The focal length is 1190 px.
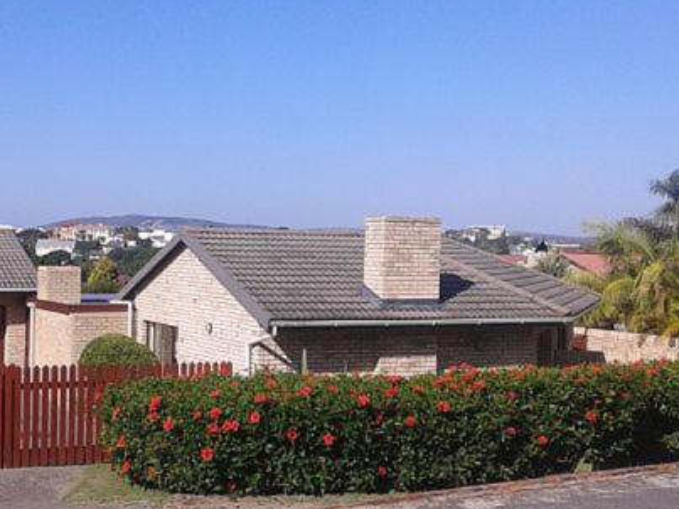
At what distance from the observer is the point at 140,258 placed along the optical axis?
7690 centimetres

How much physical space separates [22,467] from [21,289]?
15005mm

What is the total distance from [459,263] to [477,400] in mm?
9132

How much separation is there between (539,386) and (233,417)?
383 cm

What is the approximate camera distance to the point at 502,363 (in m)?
19.8

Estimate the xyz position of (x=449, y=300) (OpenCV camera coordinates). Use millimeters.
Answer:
(1787, 760, 19512)

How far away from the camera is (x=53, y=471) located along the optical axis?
1433cm

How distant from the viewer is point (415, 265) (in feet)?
62.5

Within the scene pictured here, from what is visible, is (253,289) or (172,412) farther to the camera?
(253,289)

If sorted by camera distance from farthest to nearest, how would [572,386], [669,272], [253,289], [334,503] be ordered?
[669,272], [253,289], [572,386], [334,503]

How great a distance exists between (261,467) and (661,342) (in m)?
14.1

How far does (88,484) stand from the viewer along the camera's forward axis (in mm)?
13186

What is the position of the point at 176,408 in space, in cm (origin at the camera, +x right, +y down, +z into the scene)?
(-169, 159, 1215)

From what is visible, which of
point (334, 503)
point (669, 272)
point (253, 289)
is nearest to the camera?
point (334, 503)

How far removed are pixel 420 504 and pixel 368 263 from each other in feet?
25.1

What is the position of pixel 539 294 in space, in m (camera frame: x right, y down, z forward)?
(3.55, 0.71, 21.27)

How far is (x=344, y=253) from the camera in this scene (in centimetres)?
2126

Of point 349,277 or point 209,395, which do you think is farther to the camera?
point 349,277

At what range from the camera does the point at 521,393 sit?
1363 cm

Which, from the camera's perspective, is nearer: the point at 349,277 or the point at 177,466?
the point at 177,466

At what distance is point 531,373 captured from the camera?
14.0 meters

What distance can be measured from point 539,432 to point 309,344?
503 cm

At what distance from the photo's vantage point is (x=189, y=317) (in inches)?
809
